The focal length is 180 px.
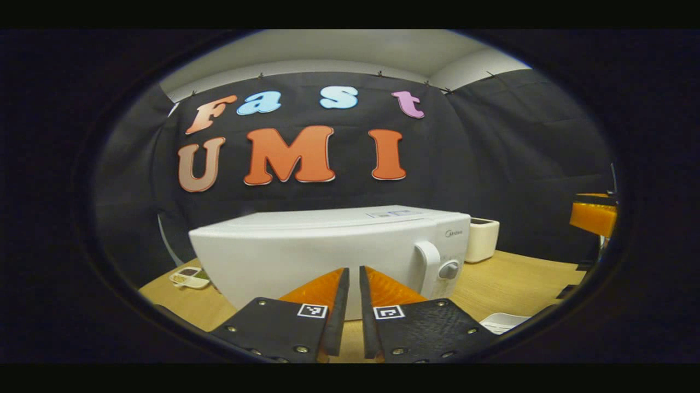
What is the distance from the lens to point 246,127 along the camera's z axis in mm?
649

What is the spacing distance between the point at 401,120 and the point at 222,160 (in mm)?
862

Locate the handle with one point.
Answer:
(430,267)

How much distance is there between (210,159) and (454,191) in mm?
1132

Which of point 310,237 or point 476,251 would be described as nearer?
point 310,237

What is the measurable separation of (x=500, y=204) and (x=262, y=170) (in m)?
1.05

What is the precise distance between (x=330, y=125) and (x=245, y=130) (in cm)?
40.4

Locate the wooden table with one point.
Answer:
(519,284)

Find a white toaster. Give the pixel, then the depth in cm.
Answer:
[482,239], 35.3 cm

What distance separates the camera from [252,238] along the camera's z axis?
7.24 inches

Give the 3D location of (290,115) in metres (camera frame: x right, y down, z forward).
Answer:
(-0.274, -0.445, 0.688)

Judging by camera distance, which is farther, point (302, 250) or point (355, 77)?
point (355, 77)

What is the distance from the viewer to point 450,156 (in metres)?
0.68

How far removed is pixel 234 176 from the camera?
2.145 feet

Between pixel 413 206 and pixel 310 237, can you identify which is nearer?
pixel 310 237

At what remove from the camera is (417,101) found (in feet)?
2.32

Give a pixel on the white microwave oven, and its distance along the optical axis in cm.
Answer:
(328, 251), 19.9 cm

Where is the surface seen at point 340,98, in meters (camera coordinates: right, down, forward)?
(-0.048, -0.586, 0.743)

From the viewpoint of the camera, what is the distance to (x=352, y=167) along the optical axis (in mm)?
712

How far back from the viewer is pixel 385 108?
72.0cm

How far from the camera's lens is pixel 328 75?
2.398 feet
